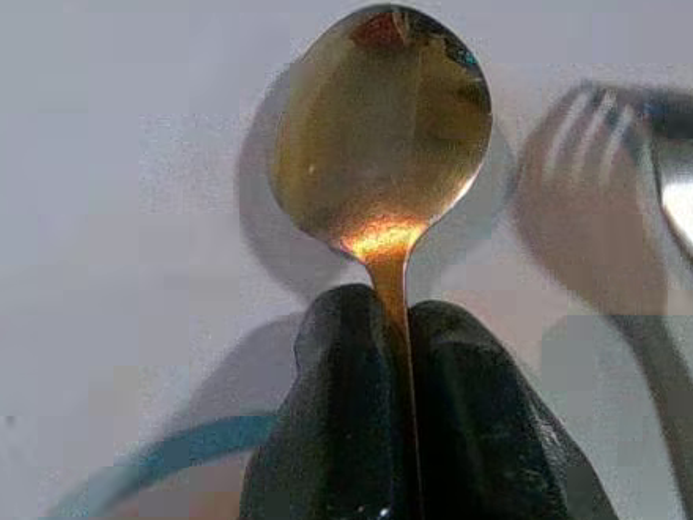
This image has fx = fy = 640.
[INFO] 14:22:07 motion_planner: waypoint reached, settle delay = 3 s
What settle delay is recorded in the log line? 3 s
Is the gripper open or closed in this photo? The gripper is closed, with its fingers brought together.
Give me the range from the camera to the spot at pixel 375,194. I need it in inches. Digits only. 4.4
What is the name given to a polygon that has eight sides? A polygon with eight sides is called an octagon.
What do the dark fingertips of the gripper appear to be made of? The fingertips appear to be made of a black, rubber-like material.
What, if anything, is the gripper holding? The gripper is holding a shiny spoon by its handle.
